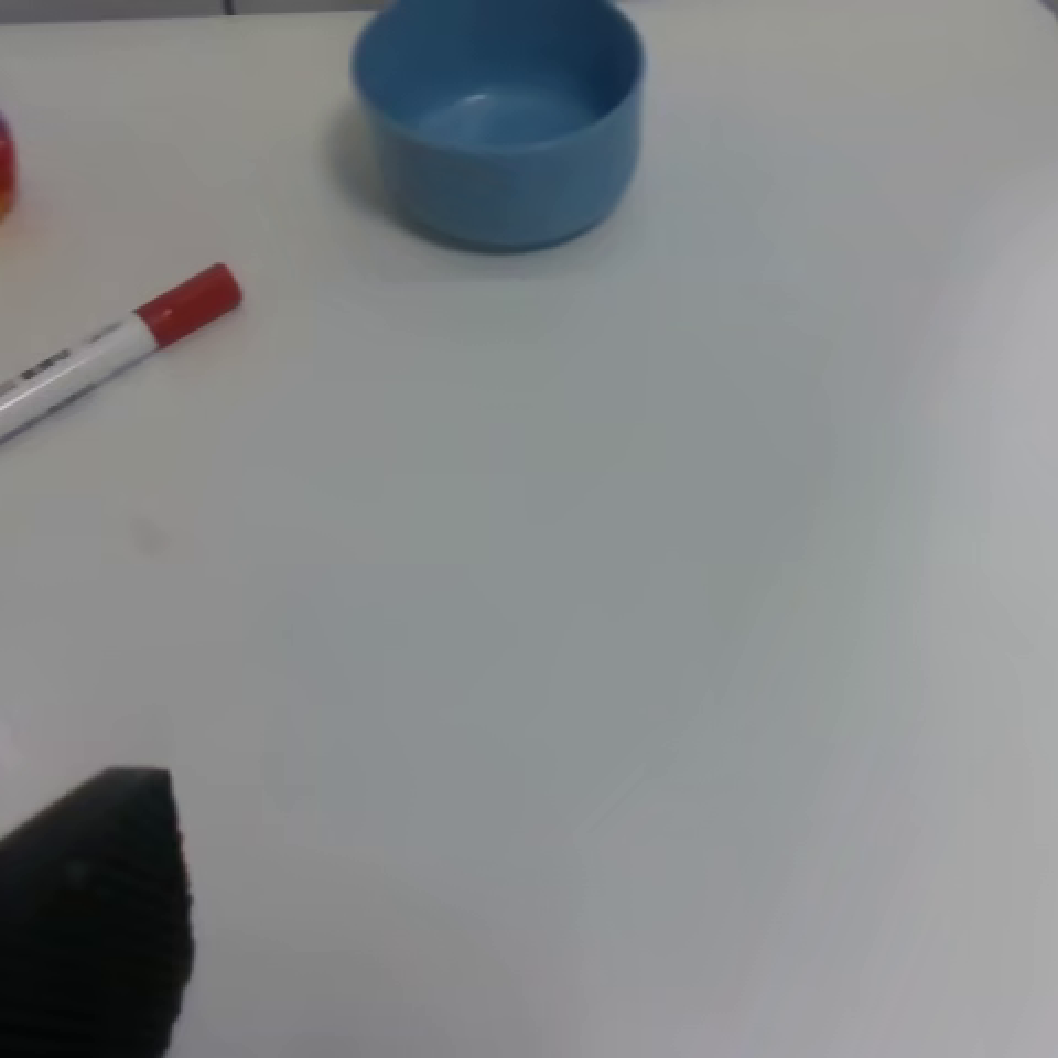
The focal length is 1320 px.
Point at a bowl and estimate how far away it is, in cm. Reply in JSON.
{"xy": [497, 109], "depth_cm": 56.7}
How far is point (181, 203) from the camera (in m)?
0.538
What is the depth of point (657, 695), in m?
0.412
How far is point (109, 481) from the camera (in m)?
0.456
